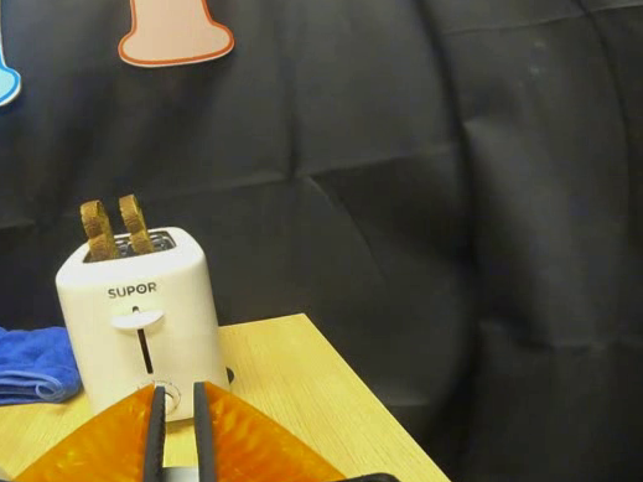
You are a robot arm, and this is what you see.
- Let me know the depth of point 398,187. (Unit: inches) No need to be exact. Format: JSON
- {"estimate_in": 20}
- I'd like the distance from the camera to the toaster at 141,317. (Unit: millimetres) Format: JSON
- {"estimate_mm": 253}
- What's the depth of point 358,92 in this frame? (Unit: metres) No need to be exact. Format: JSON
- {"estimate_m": 0.49}
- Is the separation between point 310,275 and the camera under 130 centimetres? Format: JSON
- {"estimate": true}
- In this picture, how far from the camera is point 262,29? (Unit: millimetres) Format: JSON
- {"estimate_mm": 485}
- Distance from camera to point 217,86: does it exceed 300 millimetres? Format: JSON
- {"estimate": true}
